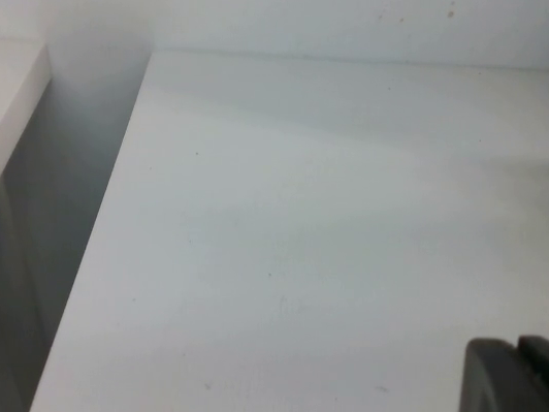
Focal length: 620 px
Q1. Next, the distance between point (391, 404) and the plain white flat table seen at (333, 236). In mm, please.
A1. 122

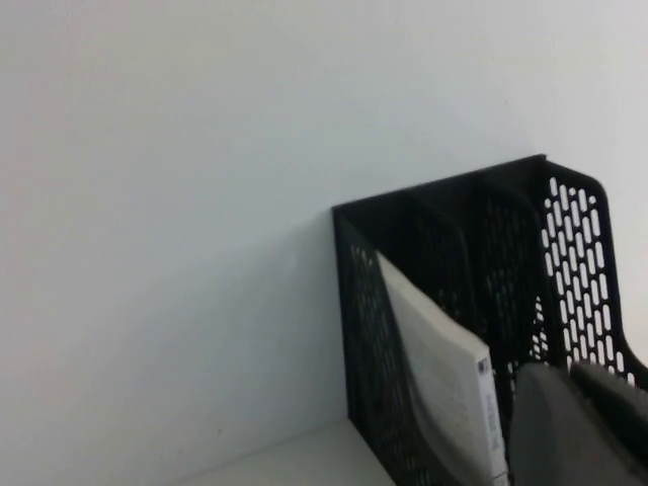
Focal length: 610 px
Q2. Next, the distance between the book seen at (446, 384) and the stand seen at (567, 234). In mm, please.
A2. 304

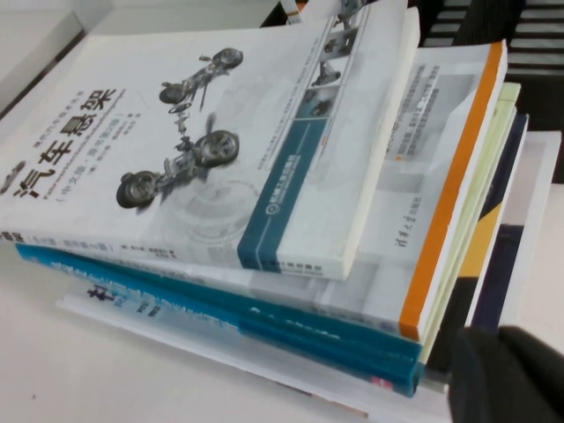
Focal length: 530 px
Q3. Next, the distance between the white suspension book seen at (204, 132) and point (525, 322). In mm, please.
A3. 229

